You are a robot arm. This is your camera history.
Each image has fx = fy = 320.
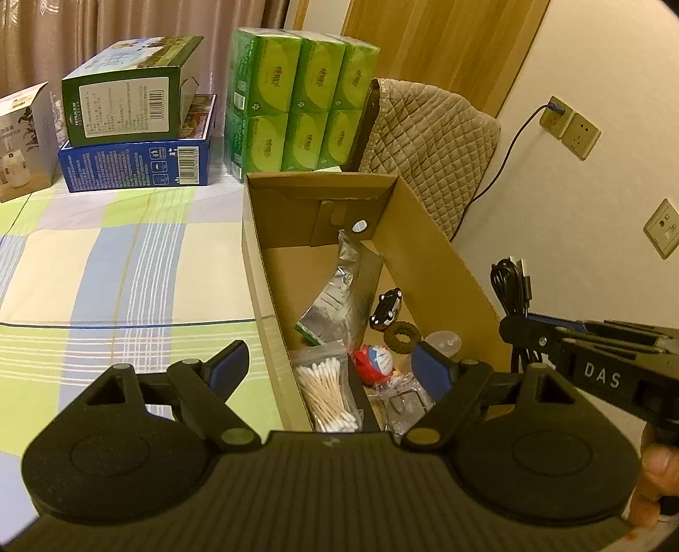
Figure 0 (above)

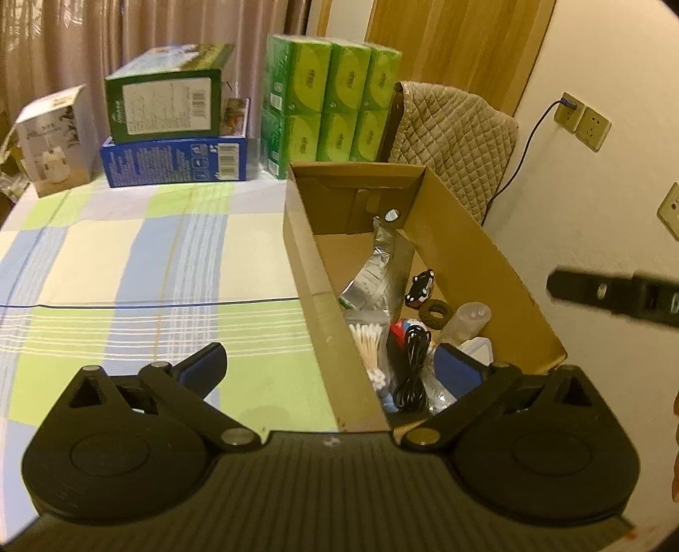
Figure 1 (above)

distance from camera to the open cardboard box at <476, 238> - 36.9 centimeters
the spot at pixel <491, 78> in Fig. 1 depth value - 65.6 centimeters
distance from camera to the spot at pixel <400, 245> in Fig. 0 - 44.1 centimeters
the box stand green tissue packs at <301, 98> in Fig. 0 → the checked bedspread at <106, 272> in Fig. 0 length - 40.2 centimeters
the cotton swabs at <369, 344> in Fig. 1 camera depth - 30.3 centimeters
